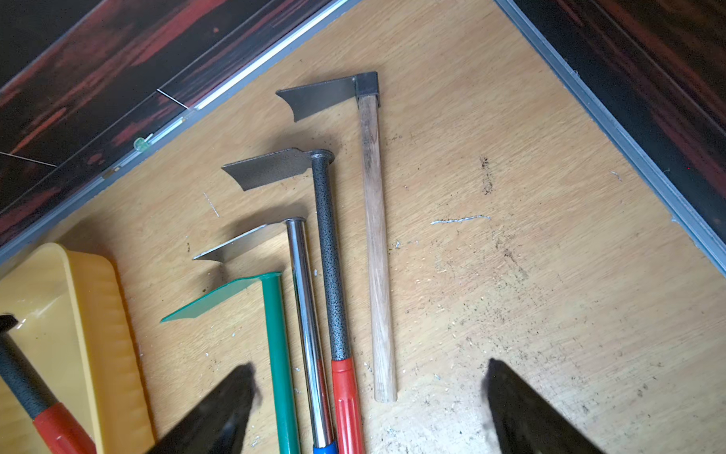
For this image, determine the depth of the spot at (x=299, y=24). Give it in meters. Format: JSON
Answer: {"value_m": 0.439}
Find the depth of the spot at (x=237, y=131). Give it in meters. Format: JSON
Answer: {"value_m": 0.416}
What distance is the spot at (x=298, y=106) from the camera at in meters? Format: JSON
Answer: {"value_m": 0.367}
